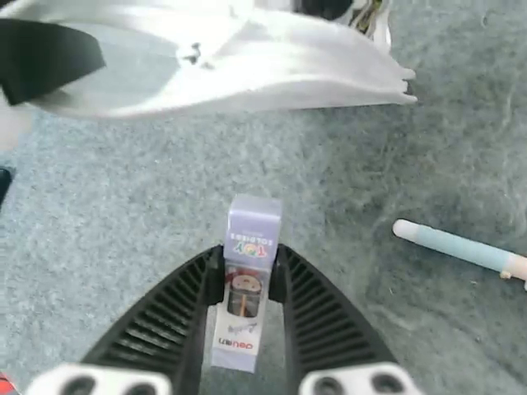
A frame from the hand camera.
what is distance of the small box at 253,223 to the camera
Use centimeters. Looks like 12.1 centimeters.
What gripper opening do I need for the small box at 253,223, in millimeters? 15 millimeters
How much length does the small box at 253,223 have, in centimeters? 6.7 centimeters.
